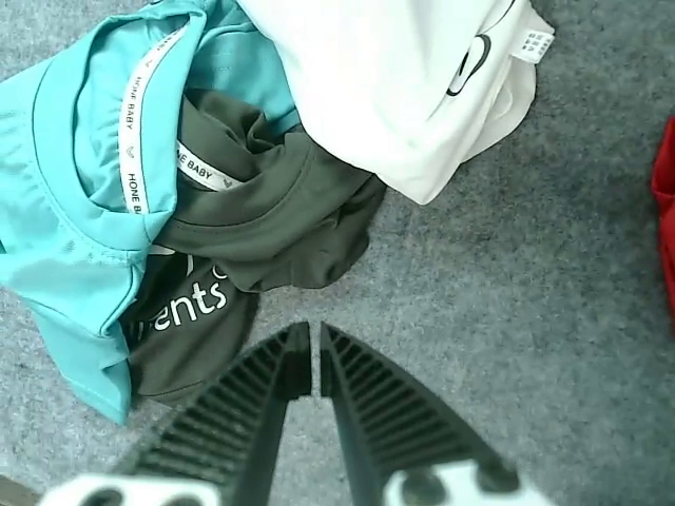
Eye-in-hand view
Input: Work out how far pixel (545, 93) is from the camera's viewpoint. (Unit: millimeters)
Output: 253 mm.
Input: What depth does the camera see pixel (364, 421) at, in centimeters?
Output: 9.3 cm.
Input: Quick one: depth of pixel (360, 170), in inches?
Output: 9.7 in.
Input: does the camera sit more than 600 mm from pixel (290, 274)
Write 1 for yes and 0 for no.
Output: 0
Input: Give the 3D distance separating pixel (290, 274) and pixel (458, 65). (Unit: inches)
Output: 5.1 in.
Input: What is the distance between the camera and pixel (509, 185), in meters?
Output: 0.257 m.
